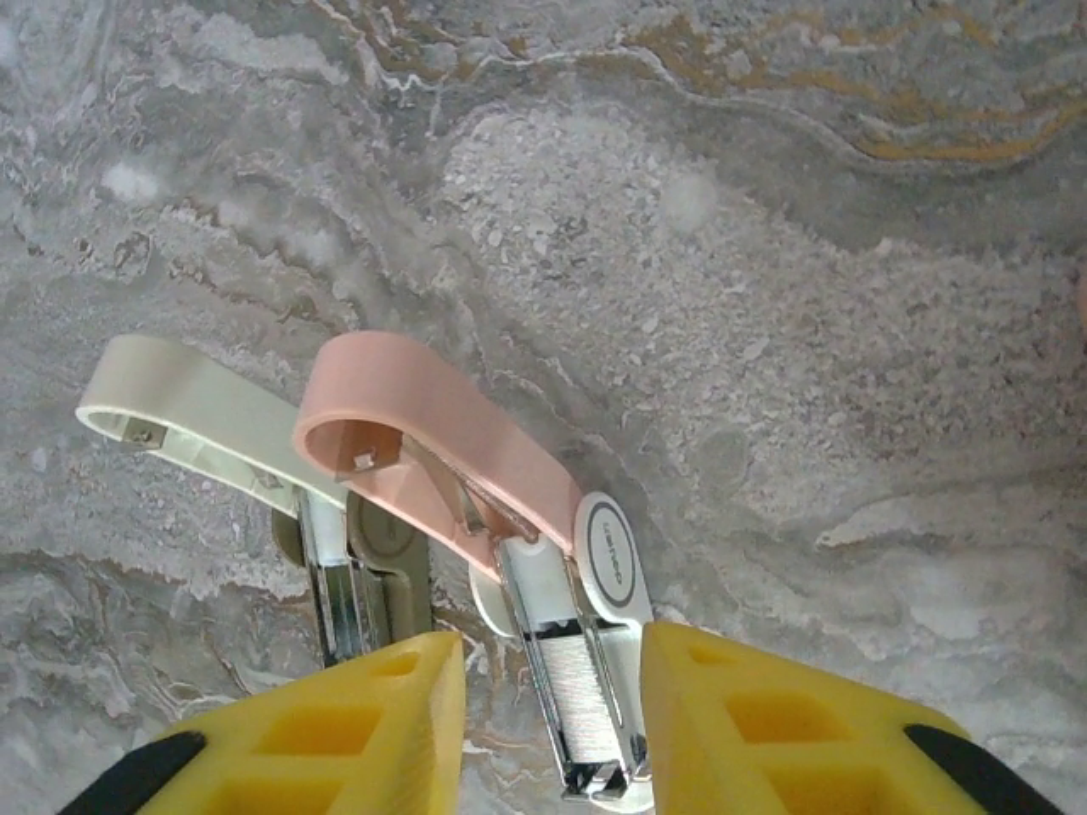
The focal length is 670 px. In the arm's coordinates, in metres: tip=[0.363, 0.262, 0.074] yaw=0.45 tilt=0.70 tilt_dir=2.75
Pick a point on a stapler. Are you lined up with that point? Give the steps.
Stapler: at (160, 398)
Going straight down, the gripper lands at: (677, 585)
Error right in the picture ≈ -0.068 m
Error up in the picture ≈ 0.041 m
Picture right, in the arm's axes = (cos(yaw), sin(yaw)) = (cos(0.45), sin(0.45)) = (0.900, 0.435)
Picture up, in the arm's axes = (-sin(yaw), cos(yaw)) = (-0.435, 0.900)
Move = error right · picture right + error up · picture up = -0.068 · (0.900, 0.435) + 0.041 · (-0.435, 0.900) = (-0.079, 0.007) m
Goal = tip + move = (0.363, 0.262) + (-0.079, 0.007) = (0.284, 0.269) m
Length of the move = √((-0.079)² + 0.007²) = 0.079 m
Lined up (within 0.02 m)? 0.079 ≥ 0.02, so no
